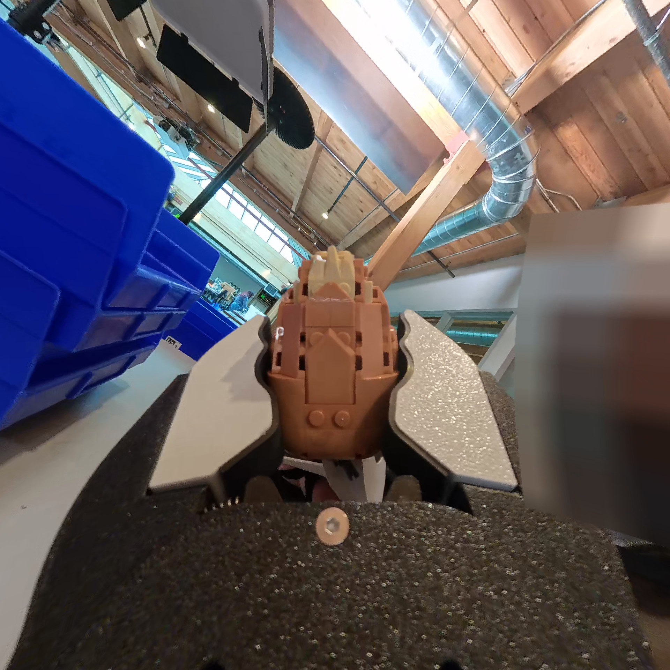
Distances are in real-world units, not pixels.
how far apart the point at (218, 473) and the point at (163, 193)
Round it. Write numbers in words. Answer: fourteen centimetres
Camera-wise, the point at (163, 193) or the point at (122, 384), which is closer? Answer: the point at (163, 193)
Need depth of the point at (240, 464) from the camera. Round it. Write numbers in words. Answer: seven centimetres
